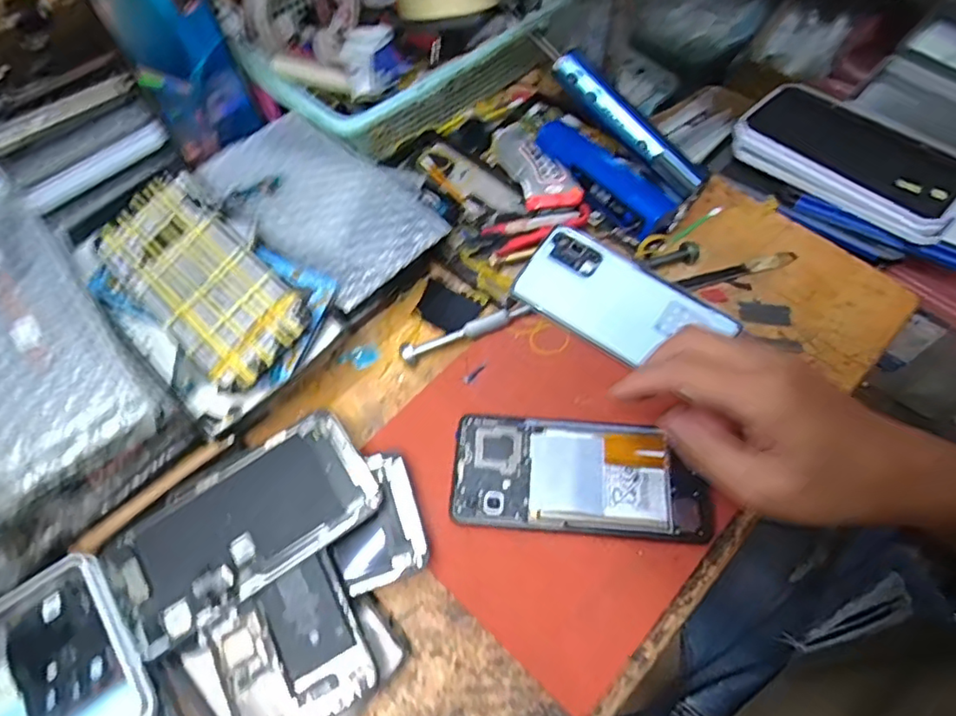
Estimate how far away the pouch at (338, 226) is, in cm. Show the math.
Edge pixels: (253, 134), (408, 266)
True size parallel to the image plane ≈ 14.4 cm
Size in pixels = sqrt((408 - 253)^2 + (266 - 134)^2) = 204 px
Focal length ≈ 600 px
Distance from the camera = focal length * true size / size in pixels = 600 * 14.4 / 204 = 42.4 cm
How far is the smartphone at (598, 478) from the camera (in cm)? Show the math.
Edge pixels: (453, 470), (710, 490)
True size parallel to the image plane ≈ 16.1 cm
Size in pixels = sqrt((710 - 453)^2 + (490 - 470)^2) = 258 px
Distance from the camera = focal length * true size / size in pixels = 600 * 16.1 / 258 = 37.4 cm
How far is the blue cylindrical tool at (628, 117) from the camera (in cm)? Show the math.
Edge pixels: (556, 58), (696, 191)
True size parallel to the image plane ≈ 15.8 cm
Size in pixels = sqrt((696 - 556)^2 + (191 - 58)^2) = 193 px
Distance from the camera = focal length * true size / size in pixels = 600 * 15.8 / 193 = 49.1 cm
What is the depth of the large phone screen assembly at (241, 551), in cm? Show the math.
Edge pixels: (119, 606), (358, 449)
True size parallel to the image plane ≈ 16.5 cm
Size in pixels = sqrt((358 - 119)^2 + (606 - 449)^2) = 286 px
Distance from the camera = focal length * true size / size in pixels = 600 * 16.5 / 286 = 34.6 cm
